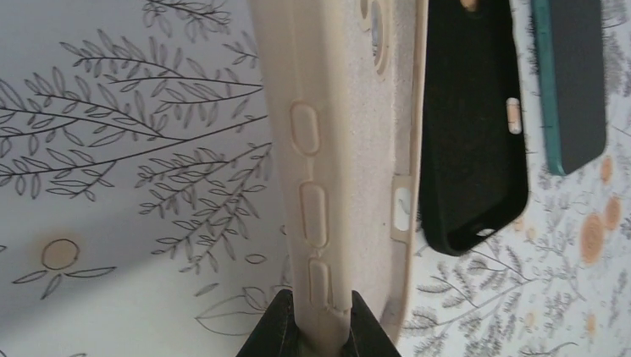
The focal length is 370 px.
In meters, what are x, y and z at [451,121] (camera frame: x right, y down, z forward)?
(0.064, -0.027, 0.172)

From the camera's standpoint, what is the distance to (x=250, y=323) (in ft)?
0.418

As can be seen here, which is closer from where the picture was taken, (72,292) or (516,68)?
(72,292)

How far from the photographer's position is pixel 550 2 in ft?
0.690

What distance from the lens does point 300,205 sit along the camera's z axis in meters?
0.061

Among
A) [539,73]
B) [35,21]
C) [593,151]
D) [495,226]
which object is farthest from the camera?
[593,151]

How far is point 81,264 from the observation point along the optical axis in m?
0.100

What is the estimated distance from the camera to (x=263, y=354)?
6.0 centimetres

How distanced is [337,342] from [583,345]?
0.985 feet

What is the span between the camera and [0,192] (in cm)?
9.0

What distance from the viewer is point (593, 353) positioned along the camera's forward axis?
28.6 centimetres

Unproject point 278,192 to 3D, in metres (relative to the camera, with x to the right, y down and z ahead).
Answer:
(-0.013, 0.005, 0.131)

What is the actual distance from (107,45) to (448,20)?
0.465 feet

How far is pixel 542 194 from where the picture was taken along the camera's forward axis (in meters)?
0.232

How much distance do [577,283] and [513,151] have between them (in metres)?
0.137

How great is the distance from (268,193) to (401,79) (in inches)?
2.28

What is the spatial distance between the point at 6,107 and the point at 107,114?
0.022 meters

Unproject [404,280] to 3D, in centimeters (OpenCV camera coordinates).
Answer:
(4.0, 4.6, 16.4)

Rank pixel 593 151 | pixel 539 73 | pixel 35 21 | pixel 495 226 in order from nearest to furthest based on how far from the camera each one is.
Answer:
pixel 35 21
pixel 495 226
pixel 539 73
pixel 593 151

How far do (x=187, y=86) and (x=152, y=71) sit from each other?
1.1cm

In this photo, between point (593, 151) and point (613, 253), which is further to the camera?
point (613, 253)

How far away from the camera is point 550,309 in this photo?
0.245 m

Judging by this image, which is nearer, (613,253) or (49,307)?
(49,307)
